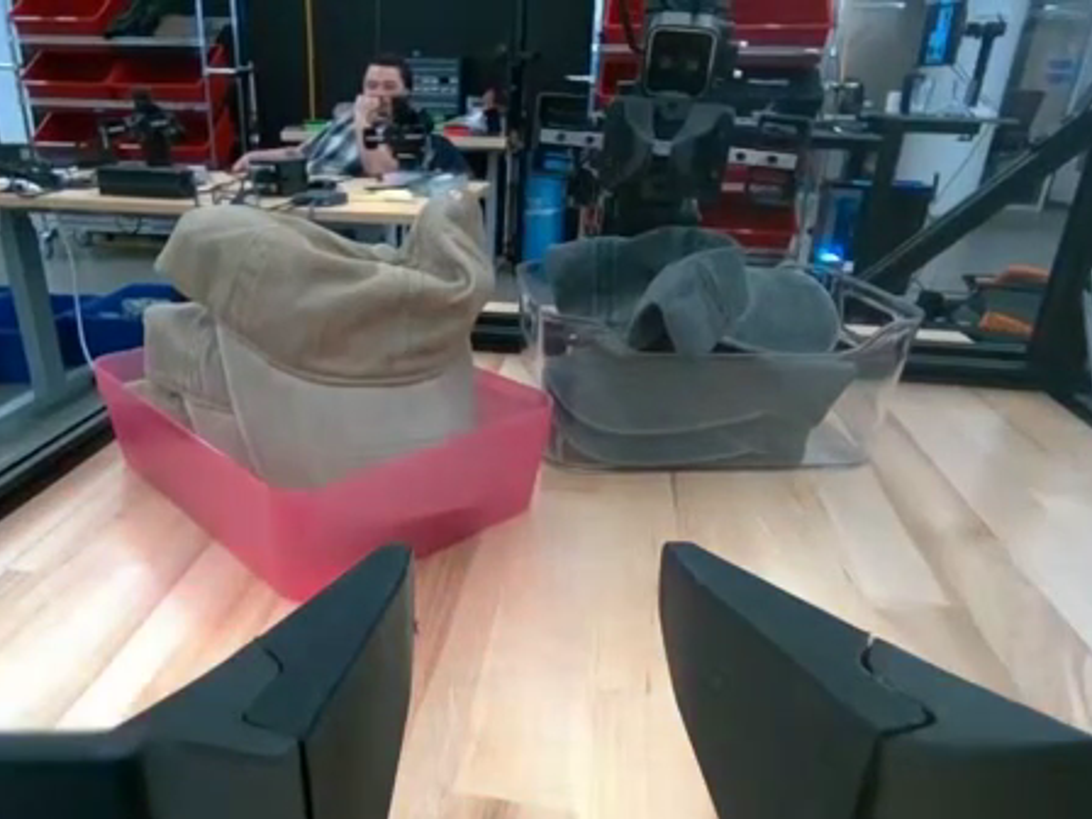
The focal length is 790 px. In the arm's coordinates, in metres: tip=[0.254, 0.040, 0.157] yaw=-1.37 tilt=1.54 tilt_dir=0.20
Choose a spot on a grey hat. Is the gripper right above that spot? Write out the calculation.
Grey hat: pixel (695, 296)
Going straight down, the gripper lands: below the image
Gap right in the image ≈ 0.126 m
Gap up in the image ≈ 0.383 m
Image right, in the arm's axes = (cos(yaw), sin(yaw)) = (cos(-1.37), sin(-1.37)) = (0.199, -0.980)
Image up, in the arm's axes = (-sin(yaw), cos(yaw)) = (0.980, 0.199)
Move = gap right * image right + gap up * image up = 0.126 * (0.199, -0.980) + 0.383 * (0.980, 0.199) = (0.400, -0.047) m
Goal = tip + move = (0.254, 0.040) + (0.400, -0.047) = (0.654, -0.007) m
Length of the move = sqrt(0.400^2 + (-0.047)^2) = 0.403 m
Lined up (within 0.02 m)? 0.403 >= 0.02, so no
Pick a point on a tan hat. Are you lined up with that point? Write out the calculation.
Tan hat: pixel (322, 330)
Going straight down, the gripper lands: below the image
Gap right in the image ≈ -0.087 m
Gap up in the image ≈ 0.314 m
Image right, in the arm's axes = (cos(yaw), sin(yaw)) = (cos(-1.37), sin(-1.37)) = (0.199, -0.980)
Image up, in the arm's axes = (-sin(yaw), cos(yaw)) = (0.980, 0.199)
Move = gap right * image right + gap up * image up = -0.087 * (0.199, -0.980) + 0.314 * (0.980, 0.199) = (0.290, 0.148) m
Goal = tip + move = (0.254, 0.040) + (0.290, 0.148) = (0.544, 0.188) m
Length of the move = sqrt(0.290^2 + 0.148^2) = 0.326 m
Lined up (within 0.02 m)? 0.326 >= 0.02, so no
